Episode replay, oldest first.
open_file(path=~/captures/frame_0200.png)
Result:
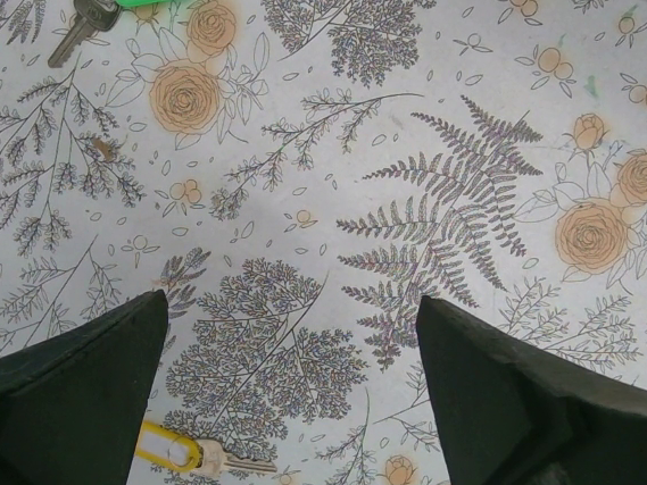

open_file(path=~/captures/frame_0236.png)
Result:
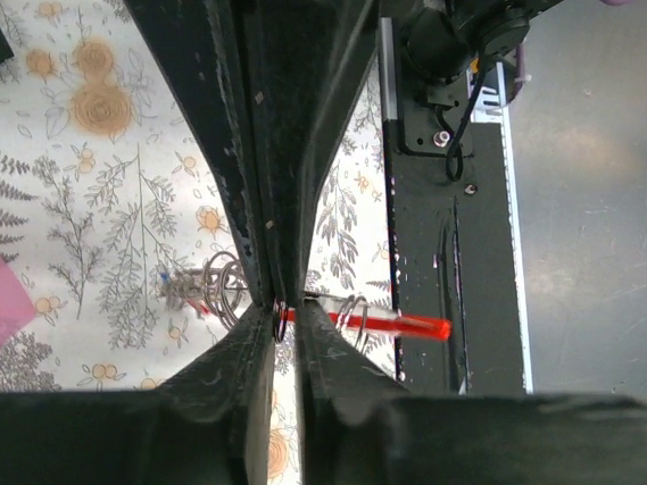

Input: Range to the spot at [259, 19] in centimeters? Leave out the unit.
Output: 8.4
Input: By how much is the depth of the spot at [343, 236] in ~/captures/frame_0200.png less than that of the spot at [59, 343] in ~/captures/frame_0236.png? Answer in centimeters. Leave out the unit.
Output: 5.6
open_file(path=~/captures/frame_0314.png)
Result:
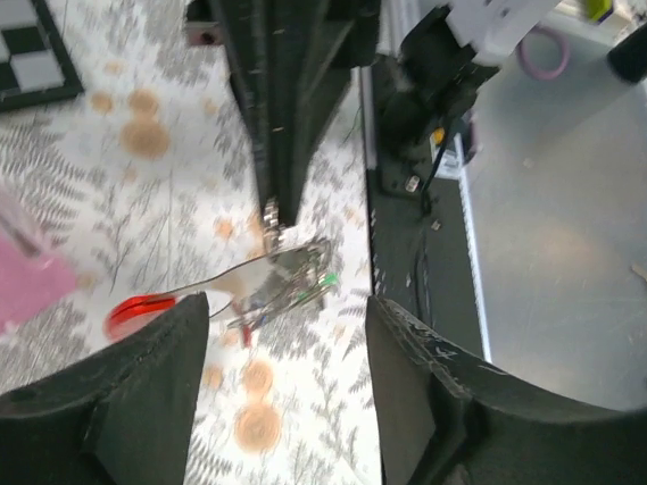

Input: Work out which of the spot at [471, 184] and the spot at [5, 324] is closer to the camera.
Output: spot at [5, 324]
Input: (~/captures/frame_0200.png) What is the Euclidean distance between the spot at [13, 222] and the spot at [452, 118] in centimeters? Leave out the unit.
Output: 25.7
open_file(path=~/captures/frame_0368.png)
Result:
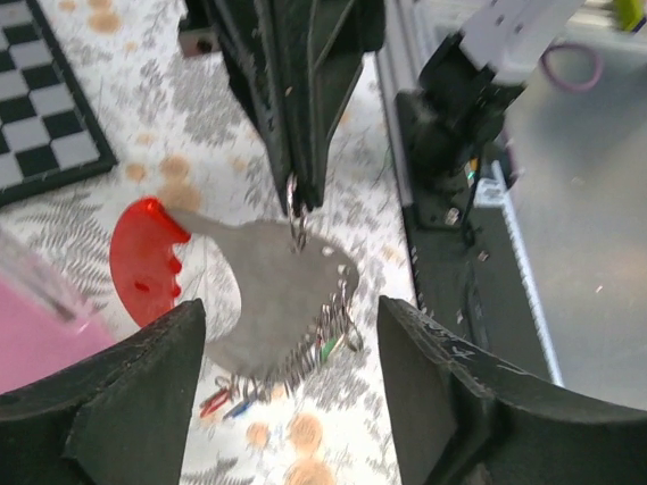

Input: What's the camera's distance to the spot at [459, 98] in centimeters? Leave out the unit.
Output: 45.7
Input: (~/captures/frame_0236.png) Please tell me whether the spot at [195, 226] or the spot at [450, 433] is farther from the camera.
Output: spot at [195, 226]
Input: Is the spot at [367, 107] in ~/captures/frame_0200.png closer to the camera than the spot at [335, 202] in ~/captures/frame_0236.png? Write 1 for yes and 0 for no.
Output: 1
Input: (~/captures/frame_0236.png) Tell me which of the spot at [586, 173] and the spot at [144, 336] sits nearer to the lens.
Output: spot at [144, 336]
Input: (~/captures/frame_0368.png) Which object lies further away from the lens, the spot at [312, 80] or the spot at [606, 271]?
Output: spot at [606, 271]
